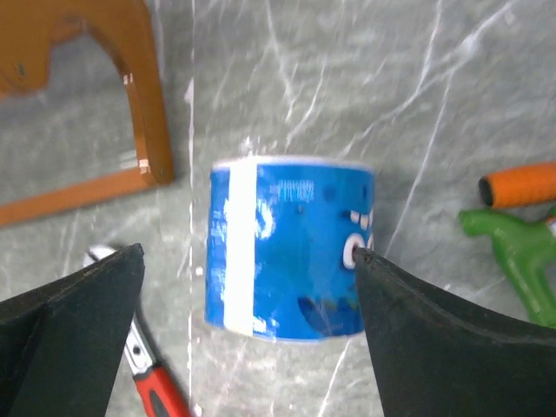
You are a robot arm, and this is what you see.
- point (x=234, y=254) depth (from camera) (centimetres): 22
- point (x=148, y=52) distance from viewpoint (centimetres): 34
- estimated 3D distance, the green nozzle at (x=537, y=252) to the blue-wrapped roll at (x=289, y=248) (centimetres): 16
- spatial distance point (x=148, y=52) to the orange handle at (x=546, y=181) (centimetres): 33
